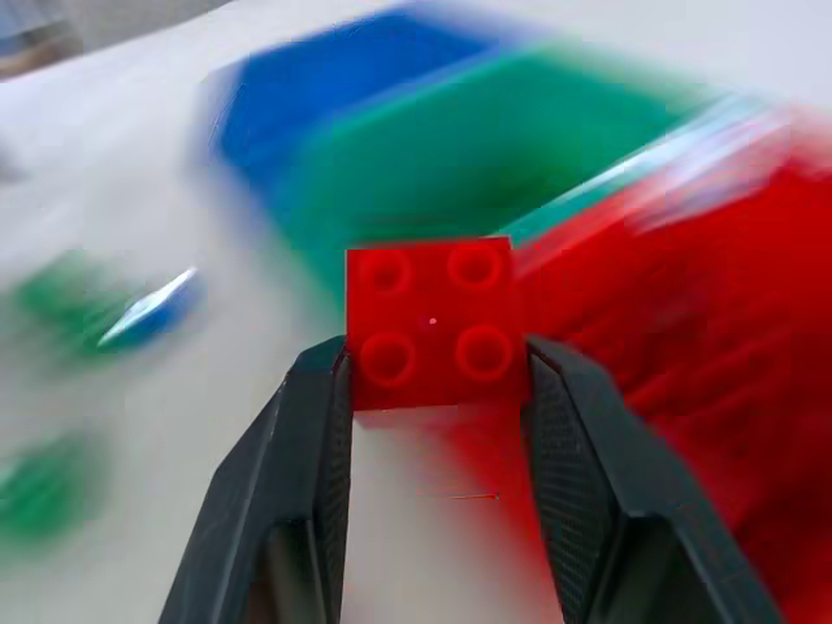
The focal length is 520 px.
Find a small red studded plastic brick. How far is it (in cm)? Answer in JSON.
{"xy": [434, 330], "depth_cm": 9.1}
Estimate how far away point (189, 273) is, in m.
0.292
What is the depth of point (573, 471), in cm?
6.6
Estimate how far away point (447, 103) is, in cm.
23.8
